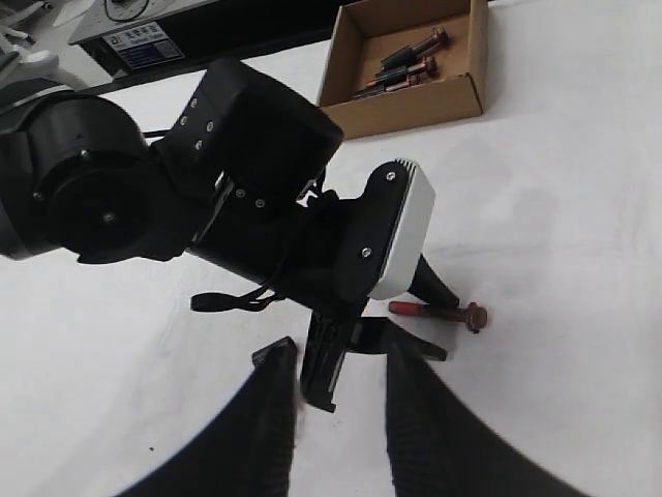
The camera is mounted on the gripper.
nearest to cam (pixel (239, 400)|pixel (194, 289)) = pixel (239, 400)
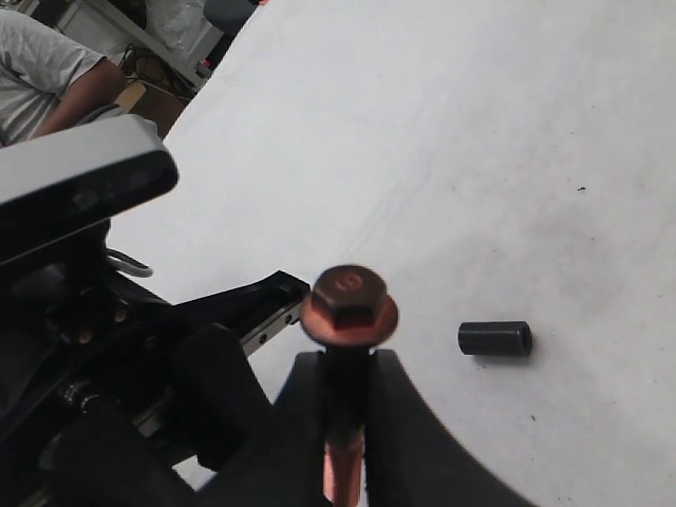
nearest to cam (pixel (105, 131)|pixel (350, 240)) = pixel (105, 131)
